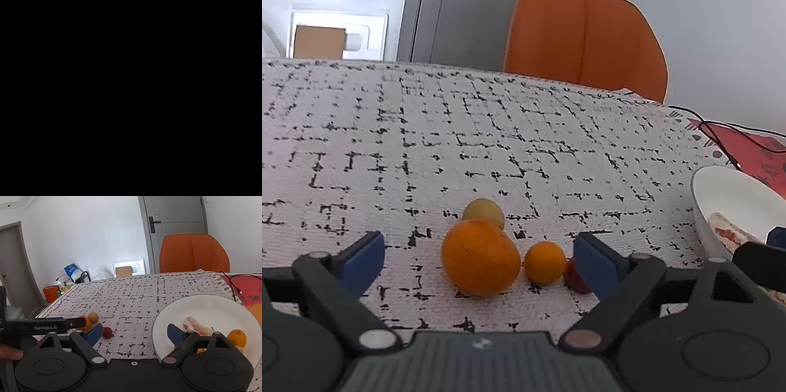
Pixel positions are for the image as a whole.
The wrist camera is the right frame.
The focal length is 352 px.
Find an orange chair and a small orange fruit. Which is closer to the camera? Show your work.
Orange chair: pixel (583, 33), depth ~ 77.8 cm
Small orange fruit: pixel (545, 262), depth ~ 18.8 cm
Comparison: 18.8 < 77.8
Answer: small orange fruit
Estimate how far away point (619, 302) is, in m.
0.071
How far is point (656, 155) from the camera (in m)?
0.377
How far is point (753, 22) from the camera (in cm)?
75.9
